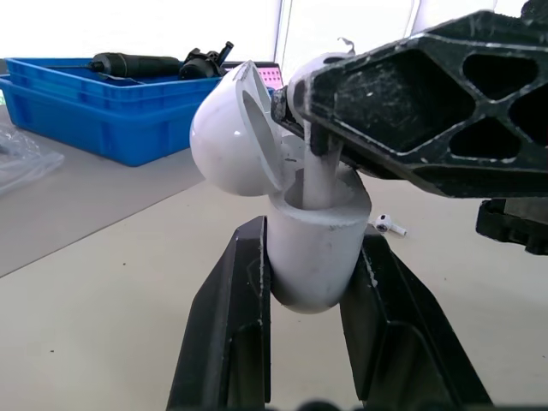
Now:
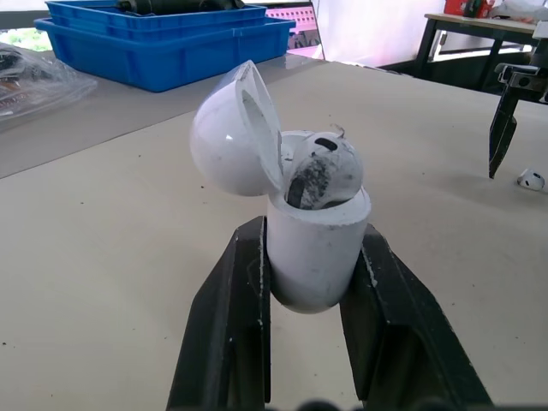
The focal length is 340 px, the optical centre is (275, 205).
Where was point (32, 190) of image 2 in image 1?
out of view
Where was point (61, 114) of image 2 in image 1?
[18, 197]
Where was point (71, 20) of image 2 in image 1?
[35, 82]
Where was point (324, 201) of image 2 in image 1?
moved
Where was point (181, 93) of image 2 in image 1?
[160, 168]
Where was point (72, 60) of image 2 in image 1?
[31, 123]
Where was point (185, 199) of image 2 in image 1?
hidden
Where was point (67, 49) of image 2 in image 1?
[26, 111]
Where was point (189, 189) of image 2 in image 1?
hidden
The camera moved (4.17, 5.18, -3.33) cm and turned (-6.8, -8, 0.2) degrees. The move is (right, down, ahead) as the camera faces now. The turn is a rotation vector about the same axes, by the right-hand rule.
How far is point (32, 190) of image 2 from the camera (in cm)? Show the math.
In image 1: out of view, so can't triangulate
Depth by eye: about 22.5 cm
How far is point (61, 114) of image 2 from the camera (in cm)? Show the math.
In image 1: (18, 197)
Lens distortion: small
With the camera's turn undone = (18, 197) rotated by (6.8, 8, -0.2) degrees = (84, 160)
Shift in y = 160 - 114 = 46 px
Pixels from centre = 160 - 205 = -45 px
Depth = (focal length * move down - pixels from centre * move ahead) / shift = (340 * 5.18 - (-45) * (-3.33)) / 46 = (1761.2 - 149.85) / 46 = 1611.35 / 46 = 35.0 cm
